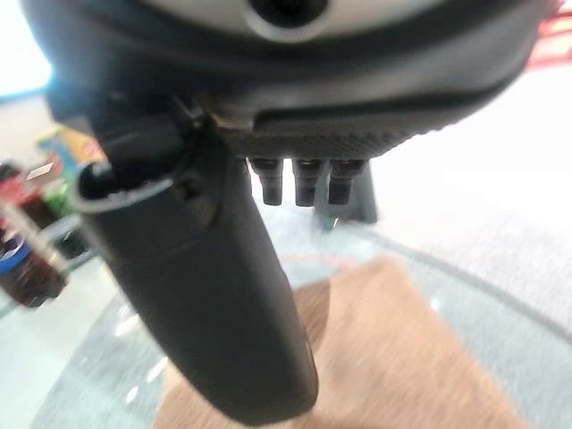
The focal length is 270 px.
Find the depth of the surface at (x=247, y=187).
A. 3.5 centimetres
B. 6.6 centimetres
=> B
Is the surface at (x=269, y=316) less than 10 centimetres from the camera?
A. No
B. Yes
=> B
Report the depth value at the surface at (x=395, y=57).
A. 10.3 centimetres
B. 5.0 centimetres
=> B
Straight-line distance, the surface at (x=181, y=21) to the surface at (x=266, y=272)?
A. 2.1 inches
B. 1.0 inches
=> A
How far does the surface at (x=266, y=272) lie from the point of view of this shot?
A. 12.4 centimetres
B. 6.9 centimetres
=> B
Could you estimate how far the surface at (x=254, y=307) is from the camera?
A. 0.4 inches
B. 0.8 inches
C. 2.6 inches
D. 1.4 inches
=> C
